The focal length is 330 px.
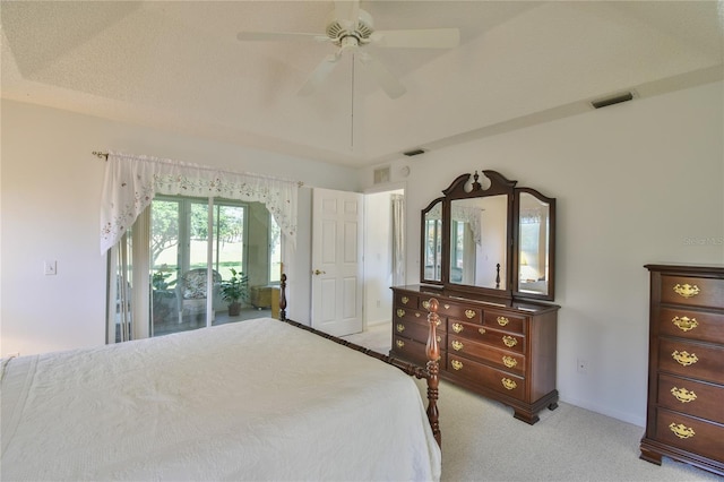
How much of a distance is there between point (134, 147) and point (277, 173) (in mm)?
1490

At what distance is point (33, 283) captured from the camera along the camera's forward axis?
2770mm

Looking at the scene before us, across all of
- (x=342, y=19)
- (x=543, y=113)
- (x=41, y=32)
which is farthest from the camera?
(x=543, y=113)

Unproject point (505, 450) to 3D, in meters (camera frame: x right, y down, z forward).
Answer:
(0.94, 1.38, 2.17)

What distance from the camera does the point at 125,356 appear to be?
1.90 m

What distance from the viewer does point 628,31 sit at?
225cm

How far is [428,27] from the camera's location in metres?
2.72

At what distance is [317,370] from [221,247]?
260 centimetres

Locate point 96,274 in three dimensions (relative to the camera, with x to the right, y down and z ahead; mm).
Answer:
(-2423, 305, 3025)

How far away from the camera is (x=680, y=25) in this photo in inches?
78.4

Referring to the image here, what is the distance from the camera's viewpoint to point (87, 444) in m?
1.08

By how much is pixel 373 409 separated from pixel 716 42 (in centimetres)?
286

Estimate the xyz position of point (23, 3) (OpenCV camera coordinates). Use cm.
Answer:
(-208, -146, 204)

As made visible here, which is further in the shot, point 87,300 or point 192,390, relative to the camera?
point 87,300

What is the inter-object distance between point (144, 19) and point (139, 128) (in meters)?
1.07

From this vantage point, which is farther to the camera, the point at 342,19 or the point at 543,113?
the point at 543,113

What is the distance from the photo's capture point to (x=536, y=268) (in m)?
2.99

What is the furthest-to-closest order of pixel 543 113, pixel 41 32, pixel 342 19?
pixel 543 113
pixel 41 32
pixel 342 19

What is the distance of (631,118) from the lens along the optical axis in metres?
2.54

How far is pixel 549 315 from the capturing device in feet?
9.07

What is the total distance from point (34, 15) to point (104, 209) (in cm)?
146

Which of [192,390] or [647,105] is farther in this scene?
[647,105]

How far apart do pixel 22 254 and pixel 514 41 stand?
438 cm
